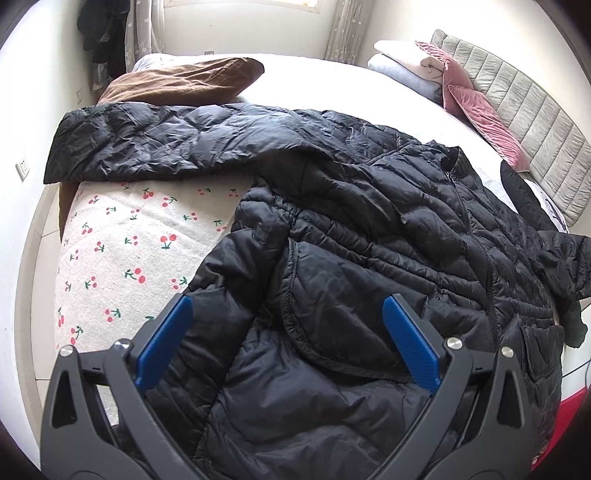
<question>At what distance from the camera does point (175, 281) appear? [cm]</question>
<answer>14.3 centimeters</answer>
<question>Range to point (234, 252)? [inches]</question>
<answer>5.7 inches</answer>
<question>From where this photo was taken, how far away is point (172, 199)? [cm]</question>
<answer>18.8 centimeters</answer>
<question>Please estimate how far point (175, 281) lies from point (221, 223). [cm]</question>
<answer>6.4 centimeters</answer>
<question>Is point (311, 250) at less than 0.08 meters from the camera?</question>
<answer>no</answer>
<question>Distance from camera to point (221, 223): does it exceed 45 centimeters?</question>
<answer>no</answer>
